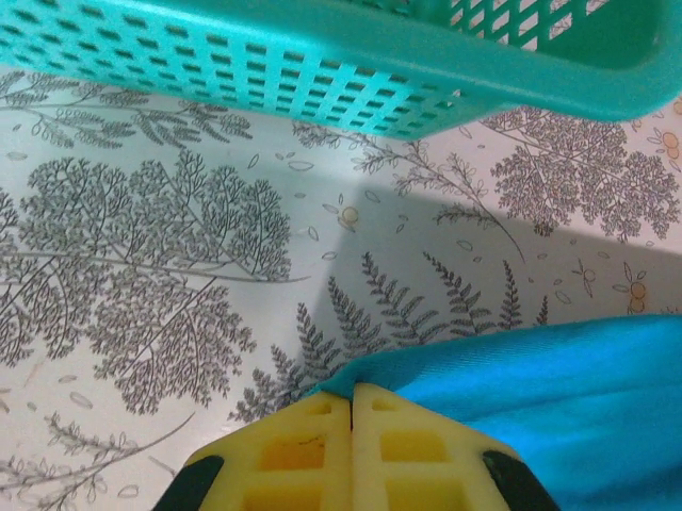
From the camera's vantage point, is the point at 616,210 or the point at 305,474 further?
the point at 616,210

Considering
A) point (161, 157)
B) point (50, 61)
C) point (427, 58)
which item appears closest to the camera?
point (427, 58)

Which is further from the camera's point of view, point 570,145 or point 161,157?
point 570,145

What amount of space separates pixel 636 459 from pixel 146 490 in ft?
0.697

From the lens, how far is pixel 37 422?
0.500 feet

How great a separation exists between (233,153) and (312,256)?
57mm

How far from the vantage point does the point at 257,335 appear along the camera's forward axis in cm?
17.5

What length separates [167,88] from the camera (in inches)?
6.54

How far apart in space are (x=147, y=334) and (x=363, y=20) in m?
0.139

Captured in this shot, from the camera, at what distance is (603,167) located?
230 mm

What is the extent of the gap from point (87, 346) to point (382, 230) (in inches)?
5.16

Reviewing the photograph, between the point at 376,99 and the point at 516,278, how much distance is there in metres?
0.118

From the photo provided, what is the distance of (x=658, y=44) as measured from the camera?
0.105 meters

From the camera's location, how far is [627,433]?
0.609 feet

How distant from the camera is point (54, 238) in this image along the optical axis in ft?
0.535

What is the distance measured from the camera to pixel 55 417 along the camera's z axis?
0.154m

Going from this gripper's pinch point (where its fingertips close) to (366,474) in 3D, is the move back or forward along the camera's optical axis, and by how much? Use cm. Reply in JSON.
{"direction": "back", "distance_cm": 3.5}

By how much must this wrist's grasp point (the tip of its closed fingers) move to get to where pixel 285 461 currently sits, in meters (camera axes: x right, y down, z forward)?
(-0.012, 0.002, -0.021)

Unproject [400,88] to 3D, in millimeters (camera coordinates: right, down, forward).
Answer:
(17, -53, 130)

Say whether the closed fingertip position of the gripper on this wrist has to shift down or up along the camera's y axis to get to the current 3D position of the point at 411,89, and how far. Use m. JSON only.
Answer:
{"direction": "up", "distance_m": 0.086}

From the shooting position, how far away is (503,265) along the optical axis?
206 millimetres

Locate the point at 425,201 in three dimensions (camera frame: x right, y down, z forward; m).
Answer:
(0.039, -0.026, 0.202)

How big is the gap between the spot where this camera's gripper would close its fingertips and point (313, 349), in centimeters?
8.7

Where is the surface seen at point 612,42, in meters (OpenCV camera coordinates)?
(0.077, -0.062, 0.118)

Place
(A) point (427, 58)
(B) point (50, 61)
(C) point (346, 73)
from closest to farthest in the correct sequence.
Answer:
1. (A) point (427, 58)
2. (C) point (346, 73)
3. (B) point (50, 61)

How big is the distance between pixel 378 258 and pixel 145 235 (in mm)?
101

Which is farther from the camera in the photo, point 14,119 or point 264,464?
point 14,119
